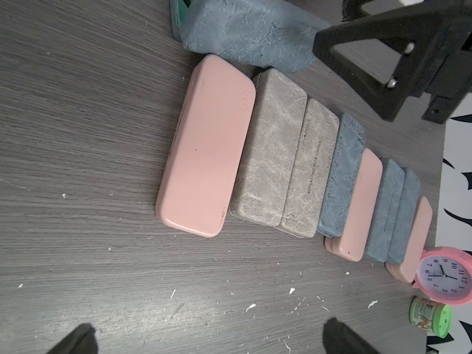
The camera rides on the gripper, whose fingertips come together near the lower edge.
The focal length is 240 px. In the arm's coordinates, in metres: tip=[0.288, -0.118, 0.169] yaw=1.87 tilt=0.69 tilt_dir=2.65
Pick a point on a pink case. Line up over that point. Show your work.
Pink case: pixel (196, 186)
Where the gripper would land: (123, 258)
Offset right in the picture ≈ 0.058 m
Offset up in the picture ≈ 0.064 m
Picture right, in the arm's axes = (cos(yaw), sin(yaw)) = (cos(1.87), sin(1.87)) = (-0.295, 0.956)
Picture up, in the arm's axes = (-sin(yaw), cos(yaw)) = (-0.956, -0.295)
Move = offset right · picture right + offset up · picture up = 0.058 · (-0.295, 0.956) + 0.064 · (-0.956, -0.295) = (-0.078, 0.037) m
Goal = tip + move = (0.288, -0.118) + (-0.078, 0.037) = (0.210, -0.081) m
Distance to move = √((-0.078)² + 0.037²) = 0.086 m
Lined up to begin with (within 0.02 m)? 0.086 ≥ 0.02, so no
